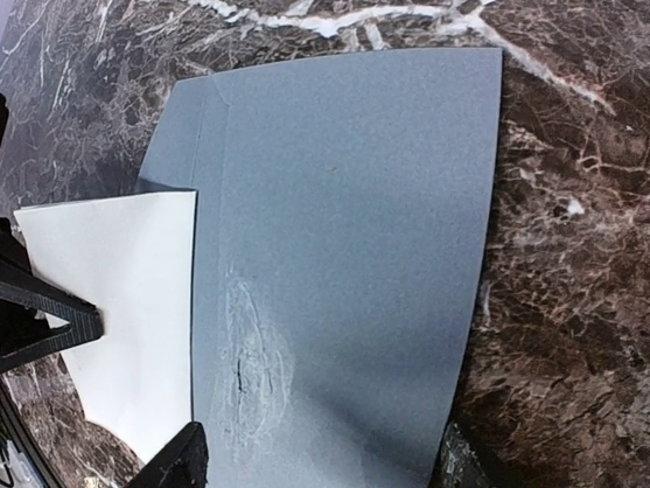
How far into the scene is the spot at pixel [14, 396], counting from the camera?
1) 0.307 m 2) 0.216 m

1

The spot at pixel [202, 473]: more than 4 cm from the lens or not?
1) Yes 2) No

1

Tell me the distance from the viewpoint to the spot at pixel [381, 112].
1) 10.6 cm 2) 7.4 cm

1

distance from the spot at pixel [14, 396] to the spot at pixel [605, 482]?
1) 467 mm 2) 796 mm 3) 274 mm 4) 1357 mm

1

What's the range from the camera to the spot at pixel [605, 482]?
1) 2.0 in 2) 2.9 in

2

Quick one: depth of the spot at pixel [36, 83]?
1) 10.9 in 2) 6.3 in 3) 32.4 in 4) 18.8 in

1

